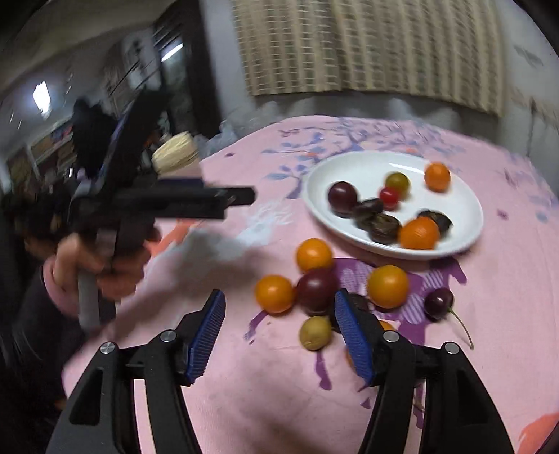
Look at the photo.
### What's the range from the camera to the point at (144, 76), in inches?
Seen from the camera, the point at (144, 76) lies at a depth of 61.9 in.

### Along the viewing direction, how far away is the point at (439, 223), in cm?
The depth of the point at (439, 223) is 20.3 cm.

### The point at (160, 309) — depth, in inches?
Relative to the camera, the point at (160, 309) sits at a depth of 8.4 in.

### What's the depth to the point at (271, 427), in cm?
The point at (271, 427) appears at a camera distance of 10.9 cm.

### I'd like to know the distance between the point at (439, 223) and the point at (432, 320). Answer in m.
The real-world distance between the point at (439, 223) and the point at (432, 320) is approximately 0.112 m.

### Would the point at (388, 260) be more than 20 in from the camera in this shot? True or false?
False.

